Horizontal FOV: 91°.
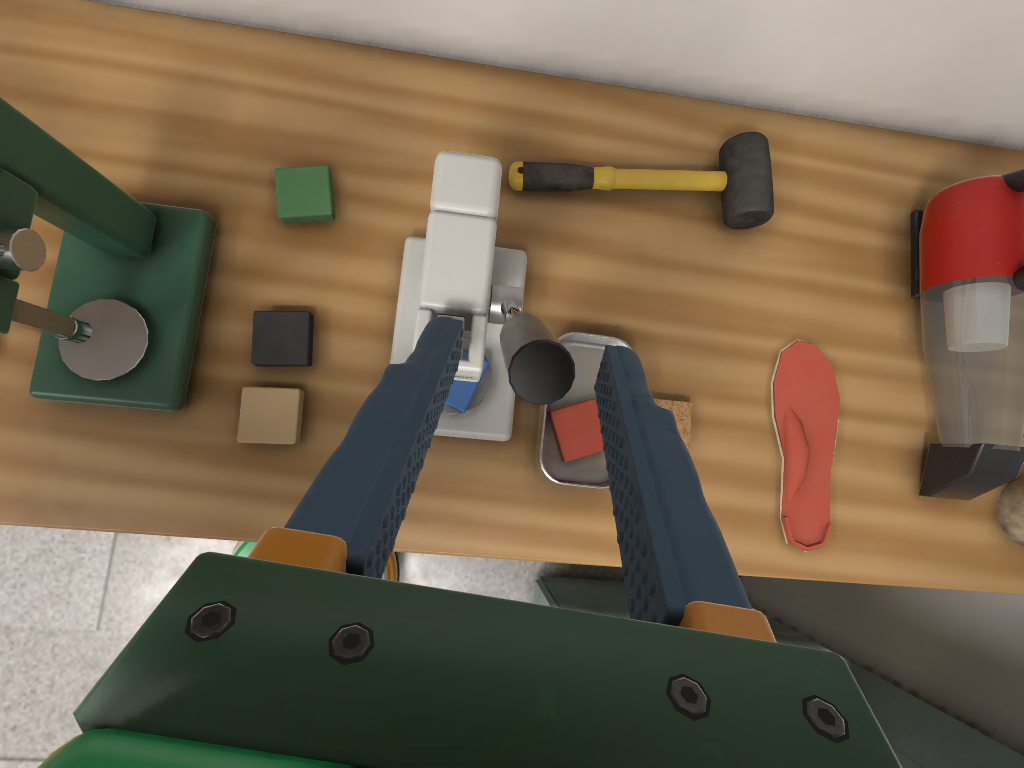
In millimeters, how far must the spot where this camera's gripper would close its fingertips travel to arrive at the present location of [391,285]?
450

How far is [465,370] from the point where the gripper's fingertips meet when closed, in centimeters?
18.4

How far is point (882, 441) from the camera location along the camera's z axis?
62.1 centimetres

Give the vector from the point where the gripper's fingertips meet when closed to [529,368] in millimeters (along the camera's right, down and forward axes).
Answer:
(0, 5, 6)

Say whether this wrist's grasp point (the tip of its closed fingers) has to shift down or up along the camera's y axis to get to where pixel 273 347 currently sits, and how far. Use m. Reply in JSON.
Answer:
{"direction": "up", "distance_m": 0.029}

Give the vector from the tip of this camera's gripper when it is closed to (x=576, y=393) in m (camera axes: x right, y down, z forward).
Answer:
(0.069, 0.021, 0.416)

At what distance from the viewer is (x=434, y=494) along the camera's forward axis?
1.823ft

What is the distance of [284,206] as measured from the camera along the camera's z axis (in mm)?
560

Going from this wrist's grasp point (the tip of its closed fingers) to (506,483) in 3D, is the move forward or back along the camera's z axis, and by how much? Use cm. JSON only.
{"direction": "forward", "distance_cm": 39.8}

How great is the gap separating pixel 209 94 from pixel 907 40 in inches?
31.02

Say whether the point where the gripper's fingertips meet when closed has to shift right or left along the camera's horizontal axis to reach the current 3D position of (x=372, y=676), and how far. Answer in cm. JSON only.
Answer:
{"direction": "left", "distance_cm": 2.1}

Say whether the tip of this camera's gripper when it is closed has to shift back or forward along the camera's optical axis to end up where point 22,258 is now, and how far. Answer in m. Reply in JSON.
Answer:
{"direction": "forward", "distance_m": 0.181}

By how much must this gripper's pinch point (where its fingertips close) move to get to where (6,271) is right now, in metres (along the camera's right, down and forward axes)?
(-0.376, -0.072, 0.197)

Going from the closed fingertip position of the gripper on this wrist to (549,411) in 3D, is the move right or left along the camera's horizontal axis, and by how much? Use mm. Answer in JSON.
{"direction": "right", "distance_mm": 36}

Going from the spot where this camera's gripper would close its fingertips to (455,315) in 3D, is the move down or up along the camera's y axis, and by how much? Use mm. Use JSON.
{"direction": "up", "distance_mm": 36}

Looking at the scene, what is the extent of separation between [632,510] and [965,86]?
0.815 metres

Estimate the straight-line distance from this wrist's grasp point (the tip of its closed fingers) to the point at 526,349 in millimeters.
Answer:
5

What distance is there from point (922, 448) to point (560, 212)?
53.9 cm

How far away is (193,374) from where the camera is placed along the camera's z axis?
54.5cm

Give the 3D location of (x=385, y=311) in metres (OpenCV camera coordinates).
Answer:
(-0.146, -0.083, 0.576)
